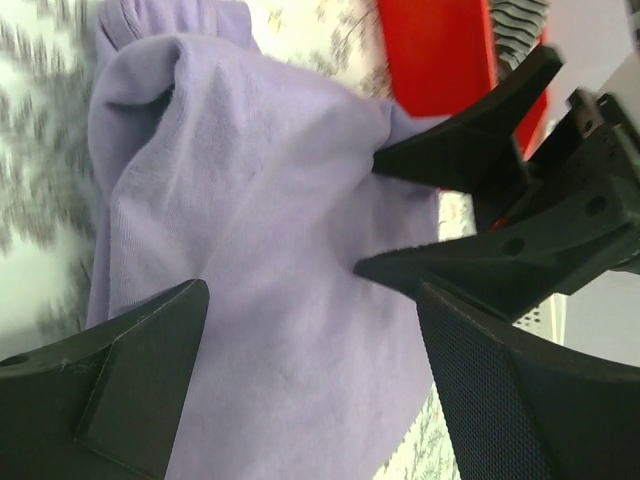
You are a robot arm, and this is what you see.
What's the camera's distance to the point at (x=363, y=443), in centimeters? 24.5 cm
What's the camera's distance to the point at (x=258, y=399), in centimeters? 17.0 cm
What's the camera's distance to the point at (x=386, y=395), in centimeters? 26.2 cm
